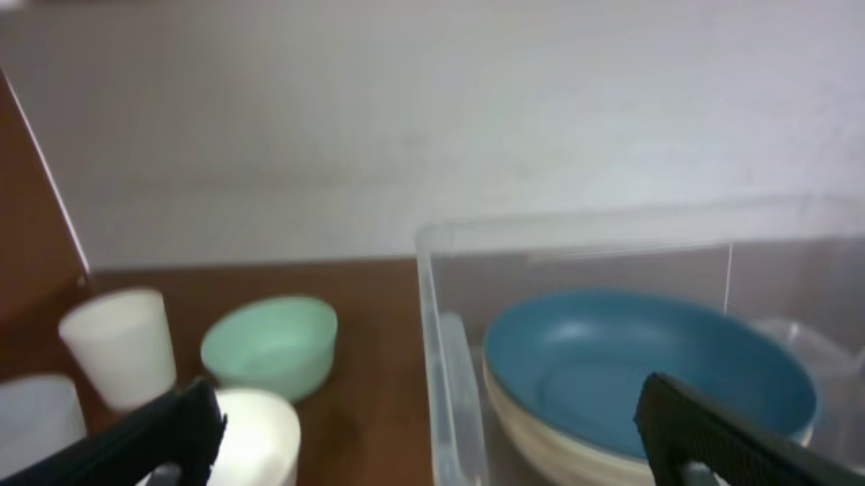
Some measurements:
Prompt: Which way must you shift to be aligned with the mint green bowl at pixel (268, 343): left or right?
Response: Easy: left.

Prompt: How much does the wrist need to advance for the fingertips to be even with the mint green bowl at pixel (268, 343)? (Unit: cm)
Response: Still 28.3 centimeters.

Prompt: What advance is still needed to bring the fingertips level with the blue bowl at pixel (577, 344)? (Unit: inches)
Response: 9.1 inches ahead.

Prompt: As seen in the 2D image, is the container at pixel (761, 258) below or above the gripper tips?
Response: In the 2D image, the container at pixel (761, 258) is above the gripper tips.

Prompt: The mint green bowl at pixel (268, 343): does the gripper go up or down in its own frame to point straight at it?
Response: Move down.

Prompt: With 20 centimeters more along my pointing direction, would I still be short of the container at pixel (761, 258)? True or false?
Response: True

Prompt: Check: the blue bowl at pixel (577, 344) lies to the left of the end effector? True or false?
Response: False

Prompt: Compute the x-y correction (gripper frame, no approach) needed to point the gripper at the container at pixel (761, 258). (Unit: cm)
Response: The gripper should go 30.5 centimeters right and 11.8 centimeters down.

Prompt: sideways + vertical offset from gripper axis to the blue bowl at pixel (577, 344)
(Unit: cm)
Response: Go 12.3 centimeters right and 17.2 centimeters down.

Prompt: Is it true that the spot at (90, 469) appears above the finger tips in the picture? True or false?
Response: False.

